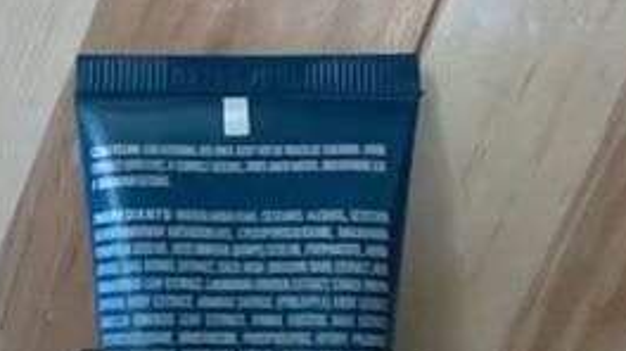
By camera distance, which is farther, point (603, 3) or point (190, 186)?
point (603, 3)

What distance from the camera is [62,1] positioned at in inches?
3.94

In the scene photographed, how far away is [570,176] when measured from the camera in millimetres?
114

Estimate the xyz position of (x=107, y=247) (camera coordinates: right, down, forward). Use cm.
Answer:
(-2.5, 0.9, 9.1)

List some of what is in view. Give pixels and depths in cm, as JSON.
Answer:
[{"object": "dark blue tube", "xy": [245, 333], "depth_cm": 9.0}]

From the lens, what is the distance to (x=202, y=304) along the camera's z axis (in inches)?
3.53

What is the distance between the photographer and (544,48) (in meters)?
0.113

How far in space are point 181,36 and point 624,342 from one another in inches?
2.96

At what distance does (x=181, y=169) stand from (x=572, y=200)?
5.5cm

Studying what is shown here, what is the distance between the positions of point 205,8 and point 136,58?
0.042ft

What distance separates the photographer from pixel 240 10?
105 mm

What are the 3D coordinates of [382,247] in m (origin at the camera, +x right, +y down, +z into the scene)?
(0.008, 0.009, 0.096)

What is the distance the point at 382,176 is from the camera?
0.098m

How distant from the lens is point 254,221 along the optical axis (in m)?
0.093

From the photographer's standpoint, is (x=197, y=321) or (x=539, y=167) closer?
(x=197, y=321)

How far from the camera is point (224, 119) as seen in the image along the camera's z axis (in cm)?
9.6

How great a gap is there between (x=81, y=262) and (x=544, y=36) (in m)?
0.069
